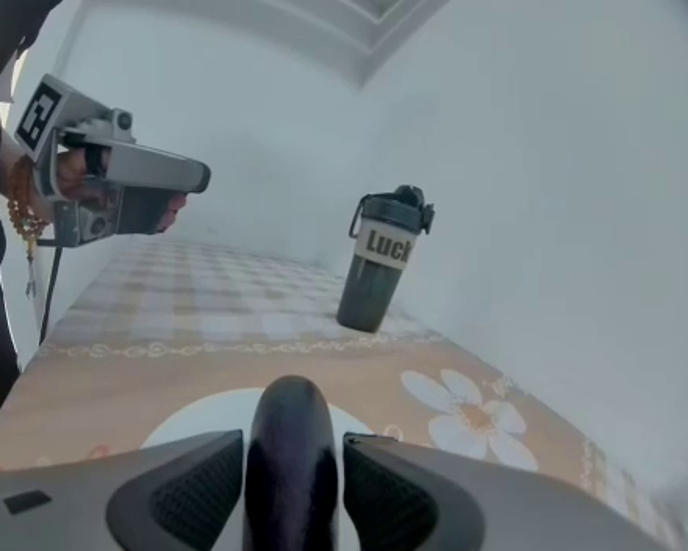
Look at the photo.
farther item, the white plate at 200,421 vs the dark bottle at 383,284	the dark bottle
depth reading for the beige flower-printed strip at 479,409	246mm
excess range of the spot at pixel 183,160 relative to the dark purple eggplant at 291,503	88mm
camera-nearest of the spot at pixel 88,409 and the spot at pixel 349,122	the spot at pixel 88,409
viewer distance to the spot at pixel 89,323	152mm
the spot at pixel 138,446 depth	79mm
